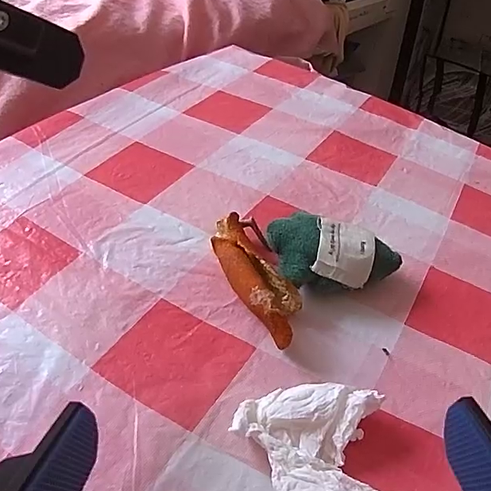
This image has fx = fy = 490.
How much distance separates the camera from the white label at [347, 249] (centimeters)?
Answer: 25 cm
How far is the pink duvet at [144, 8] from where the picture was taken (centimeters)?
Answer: 47 cm
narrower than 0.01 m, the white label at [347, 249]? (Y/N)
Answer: N
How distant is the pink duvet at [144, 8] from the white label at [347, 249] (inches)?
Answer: 16 in
